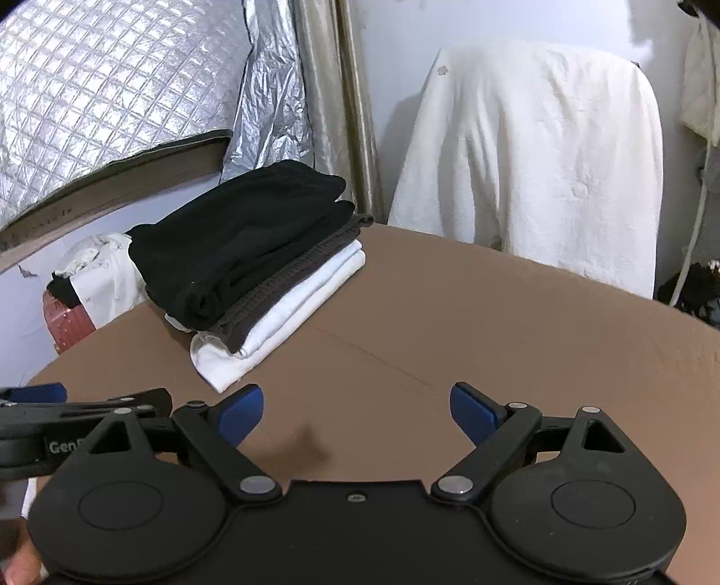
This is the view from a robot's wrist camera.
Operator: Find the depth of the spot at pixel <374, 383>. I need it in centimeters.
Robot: 39.4 centimeters.
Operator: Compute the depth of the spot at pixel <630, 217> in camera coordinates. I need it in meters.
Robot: 0.553 meters.
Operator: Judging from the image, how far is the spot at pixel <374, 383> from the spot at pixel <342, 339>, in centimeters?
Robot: 9.2 centimeters.
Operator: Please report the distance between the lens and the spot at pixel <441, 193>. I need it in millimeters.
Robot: 886 millimeters.
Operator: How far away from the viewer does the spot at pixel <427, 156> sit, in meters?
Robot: 0.873 meters.
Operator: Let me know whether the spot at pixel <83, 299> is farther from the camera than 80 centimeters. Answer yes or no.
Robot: No.
